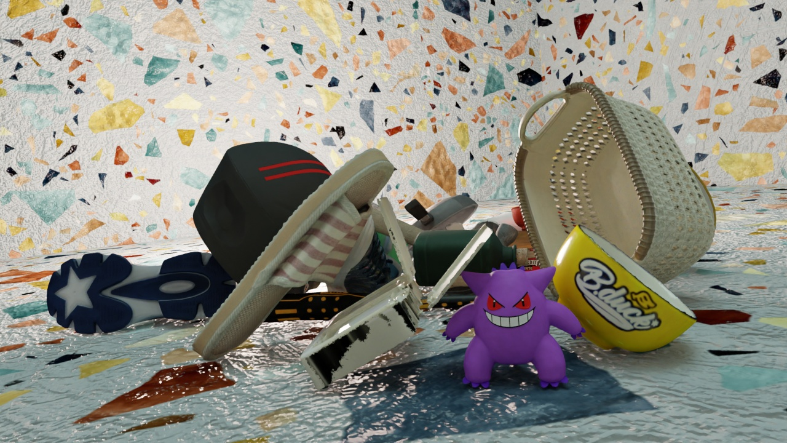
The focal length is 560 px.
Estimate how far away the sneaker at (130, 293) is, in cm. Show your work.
Edge pixels: (47, 290), (233, 289)
Actual size across the line of sight ≈ 25.6 cm
Size in the image = √((233 - 47)² + (290 - 289)²) = 186 px
Depth = focal length · actual size / size in the image = 560 · 25.6 / 186 = 77.1 cm
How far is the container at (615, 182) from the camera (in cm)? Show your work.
Edge pixels: (515, 188), (706, 188)
Actual size across the line of sight ≈ 22.2 cm
Size in the image = 706 - 515 = 191 px
Depth = focal length · actual size / size in the image = 560 · 22.2 / 191 = 65.1 cm
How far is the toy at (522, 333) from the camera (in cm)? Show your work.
Edge pixels: (444, 331), (584, 330)
Actual size across the line of sight ≈ 10.7 cm
Size in the image = √((584 - 444)² + (331 - 330)²) = 140 px
Depth = focal length · actual size / size in the image = 560 · 10.7 / 140 = 42.8 cm
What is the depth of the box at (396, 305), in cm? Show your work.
Edge pixels: (315, 385), (490, 229)
Actual size across the line of sight ≈ 20.4 cm
Size in the image = √((490 - 315)² + (385 - 229)²) = 234 px
Depth = focal length · actual size / size in the image = 560 · 20.4 / 234 = 48.8 cm
